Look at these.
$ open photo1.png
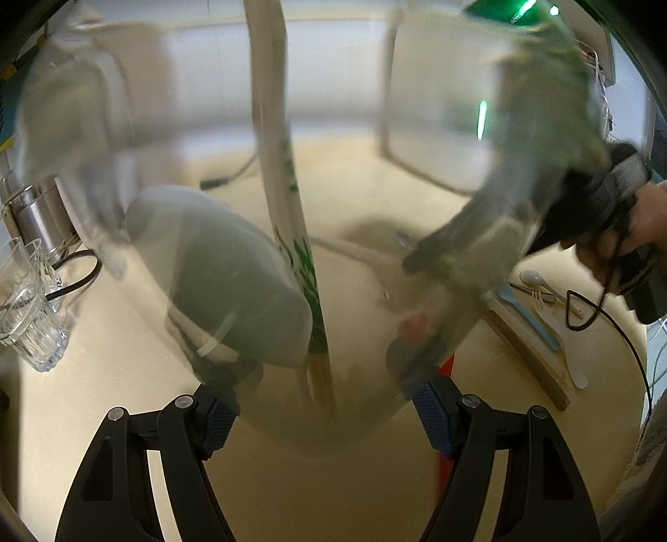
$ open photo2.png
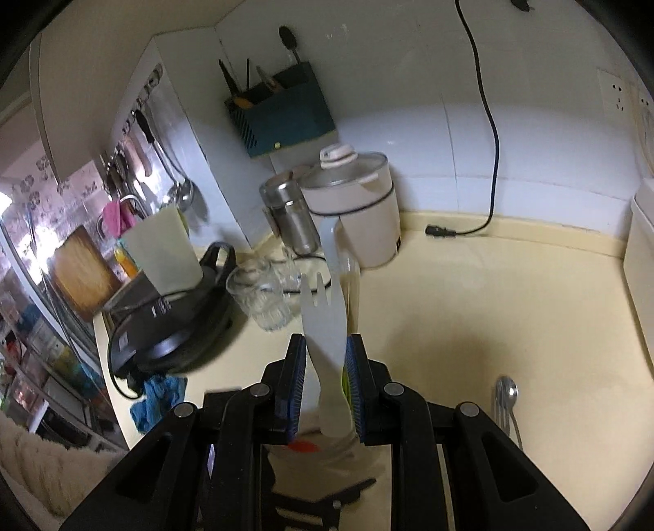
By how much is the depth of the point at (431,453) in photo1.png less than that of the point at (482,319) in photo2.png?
192 millimeters

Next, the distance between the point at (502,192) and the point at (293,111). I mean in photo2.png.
417 millimeters

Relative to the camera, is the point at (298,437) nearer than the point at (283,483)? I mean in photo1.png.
nope

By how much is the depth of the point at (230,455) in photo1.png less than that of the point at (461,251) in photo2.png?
315 millimeters

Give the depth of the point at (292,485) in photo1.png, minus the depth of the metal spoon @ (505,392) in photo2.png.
-113 millimeters

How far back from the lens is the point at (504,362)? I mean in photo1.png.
149 millimeters

